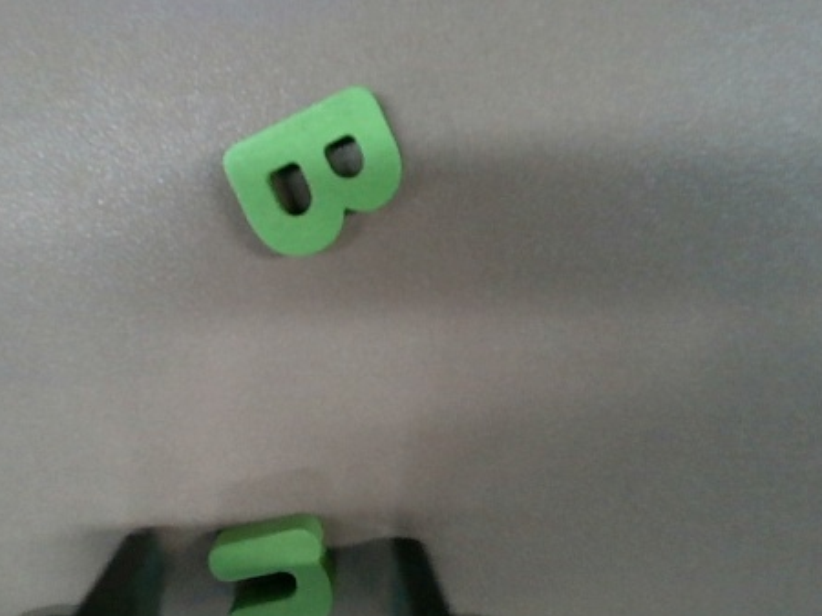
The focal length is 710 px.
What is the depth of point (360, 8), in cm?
13.3
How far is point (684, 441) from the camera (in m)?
0.144
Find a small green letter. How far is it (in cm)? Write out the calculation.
Pixel: (324, 163)
Edges: (246, 213), (393, 139)
Size in pixels = √((393 − 246)² + (213 − 139)²) = 165 px
Actual size ≈ 3.1 cm
Distance from the camera = focal length × actual size ÷ size in pixels = 710 × 3.1 ÷ 165 = 13.3 cm
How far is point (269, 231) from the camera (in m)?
0.135
